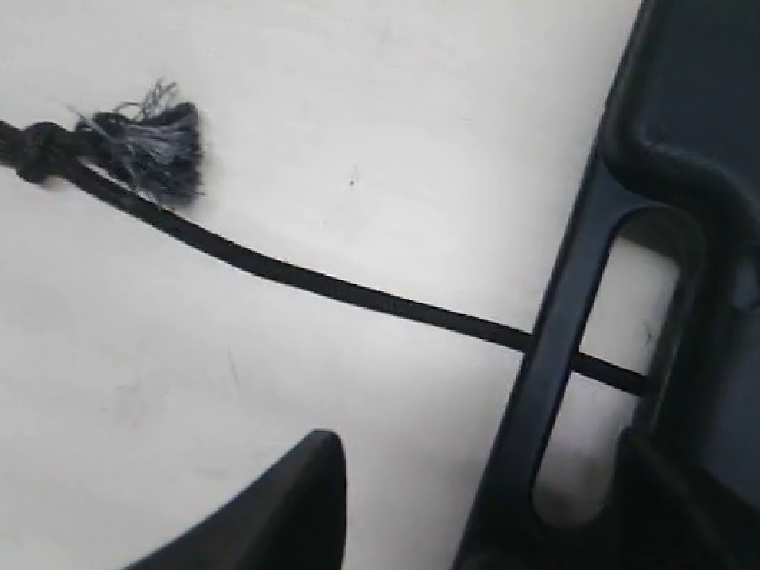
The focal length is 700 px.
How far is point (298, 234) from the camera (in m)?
0.245
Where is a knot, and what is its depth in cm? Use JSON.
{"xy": [39, 137], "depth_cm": 24.7}
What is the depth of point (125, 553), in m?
0.233
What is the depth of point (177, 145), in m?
0.247
